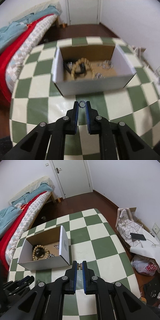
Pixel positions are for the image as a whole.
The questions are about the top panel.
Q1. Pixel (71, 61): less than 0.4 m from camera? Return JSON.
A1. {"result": true}

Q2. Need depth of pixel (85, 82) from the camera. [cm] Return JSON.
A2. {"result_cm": 14.3}

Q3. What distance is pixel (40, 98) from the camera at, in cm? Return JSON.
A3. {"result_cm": 18.8}

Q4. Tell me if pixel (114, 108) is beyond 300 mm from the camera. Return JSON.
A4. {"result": false}

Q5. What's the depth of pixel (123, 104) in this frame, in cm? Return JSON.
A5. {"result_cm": 17.0}

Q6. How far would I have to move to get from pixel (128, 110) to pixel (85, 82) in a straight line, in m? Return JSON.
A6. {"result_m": 0.141}

